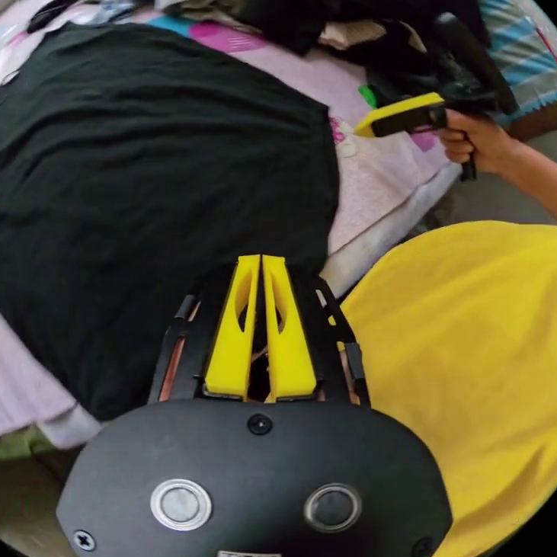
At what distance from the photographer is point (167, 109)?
215mm

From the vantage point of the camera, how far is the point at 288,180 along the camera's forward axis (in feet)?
0.91

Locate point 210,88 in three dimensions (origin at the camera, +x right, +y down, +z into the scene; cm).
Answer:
(-9.4, -28.7, 23.1)

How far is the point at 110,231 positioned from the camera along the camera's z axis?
0.645 feet

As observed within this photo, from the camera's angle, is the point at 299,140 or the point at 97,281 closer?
the point at 97,281

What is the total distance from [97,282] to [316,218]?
29.6cm

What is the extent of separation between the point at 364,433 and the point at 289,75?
0.48m

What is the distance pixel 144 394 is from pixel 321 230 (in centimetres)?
32.0

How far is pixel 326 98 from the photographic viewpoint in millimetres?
316

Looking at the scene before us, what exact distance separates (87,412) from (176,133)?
400 millimetres

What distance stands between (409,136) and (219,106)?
459 mm

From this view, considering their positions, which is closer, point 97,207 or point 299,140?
point 97,207

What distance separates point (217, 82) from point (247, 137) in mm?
117

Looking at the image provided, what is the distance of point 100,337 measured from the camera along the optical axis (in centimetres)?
19.2

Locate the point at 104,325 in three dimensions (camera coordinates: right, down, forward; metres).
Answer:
(-0.200, 0.060, 0.193)

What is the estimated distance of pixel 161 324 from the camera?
219 millimetres

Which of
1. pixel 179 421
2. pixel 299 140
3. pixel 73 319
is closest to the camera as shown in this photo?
pixel 179 421

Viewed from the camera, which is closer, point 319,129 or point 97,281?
point 97,281

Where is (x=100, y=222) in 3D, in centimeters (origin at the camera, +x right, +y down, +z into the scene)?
(-21.0, -6.4, 19.1)

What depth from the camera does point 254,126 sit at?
0.851 ft

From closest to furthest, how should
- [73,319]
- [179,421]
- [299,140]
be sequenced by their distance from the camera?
[179,421]
[73,319]
[299,140]

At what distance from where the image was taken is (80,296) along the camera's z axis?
0.598 feet

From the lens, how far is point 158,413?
4.7 cm
